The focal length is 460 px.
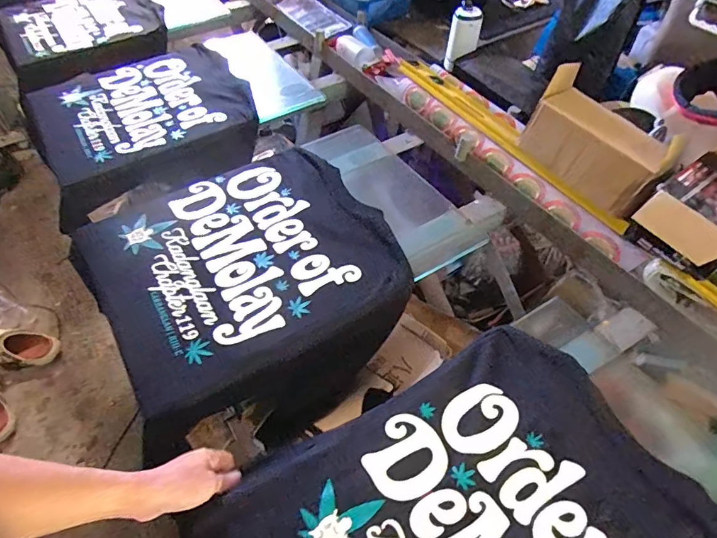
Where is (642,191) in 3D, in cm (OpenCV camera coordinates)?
(44.1, -12.1, 74.4)

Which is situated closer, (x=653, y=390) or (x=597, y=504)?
(x=597, y=504)

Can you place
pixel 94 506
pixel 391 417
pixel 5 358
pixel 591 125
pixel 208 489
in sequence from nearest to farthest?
pixel 94 506
pixel 208 489
pixel 391 417
pixel 591 125
pixel 5 358

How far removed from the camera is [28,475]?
16.19 inches

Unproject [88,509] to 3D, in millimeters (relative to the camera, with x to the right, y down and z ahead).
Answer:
(-273, 242, 444)

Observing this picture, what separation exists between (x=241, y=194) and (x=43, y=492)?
58.2 centimetres

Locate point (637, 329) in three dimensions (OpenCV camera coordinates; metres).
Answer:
(0.421, 0.092, 0.721)

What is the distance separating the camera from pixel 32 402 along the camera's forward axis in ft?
5.171

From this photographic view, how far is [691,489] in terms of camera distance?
0.535 metres

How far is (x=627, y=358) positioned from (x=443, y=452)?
3.881ft

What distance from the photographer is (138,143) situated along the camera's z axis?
0.982 m

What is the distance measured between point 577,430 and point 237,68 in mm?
1293

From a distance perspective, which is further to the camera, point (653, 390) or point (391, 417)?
point (653, 390)

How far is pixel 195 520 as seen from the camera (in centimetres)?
51.4

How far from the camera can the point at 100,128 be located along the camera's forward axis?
1.024 meters

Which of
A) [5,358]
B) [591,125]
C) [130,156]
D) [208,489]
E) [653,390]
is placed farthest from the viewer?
[5,358]

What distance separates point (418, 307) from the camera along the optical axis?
49.75 inches

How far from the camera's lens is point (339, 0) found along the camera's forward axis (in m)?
1.388

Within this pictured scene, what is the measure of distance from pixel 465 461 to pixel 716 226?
453 millimetres

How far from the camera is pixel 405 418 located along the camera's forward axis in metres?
0.596

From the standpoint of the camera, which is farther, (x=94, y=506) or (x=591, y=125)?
(x=591, y=125)

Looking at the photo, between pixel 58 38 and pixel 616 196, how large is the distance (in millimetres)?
1476

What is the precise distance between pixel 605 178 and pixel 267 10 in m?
1.317
